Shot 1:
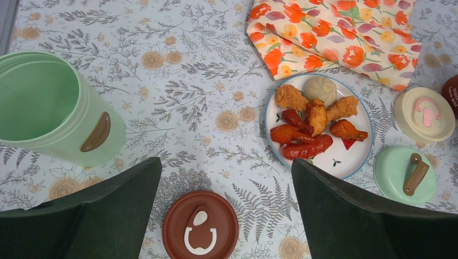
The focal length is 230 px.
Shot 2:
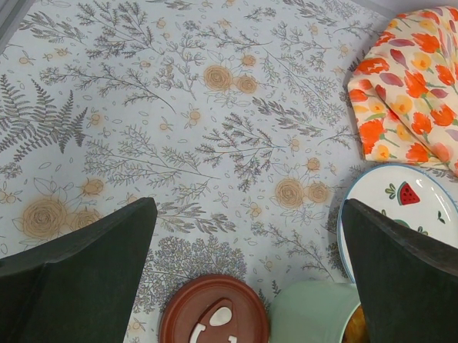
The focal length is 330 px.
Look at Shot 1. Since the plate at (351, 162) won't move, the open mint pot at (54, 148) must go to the right in the image to meet it.
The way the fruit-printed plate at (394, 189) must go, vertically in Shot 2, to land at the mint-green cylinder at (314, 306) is down.
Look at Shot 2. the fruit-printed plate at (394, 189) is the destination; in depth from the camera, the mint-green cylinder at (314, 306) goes farther
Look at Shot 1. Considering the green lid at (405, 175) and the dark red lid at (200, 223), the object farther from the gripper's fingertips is the green lid.
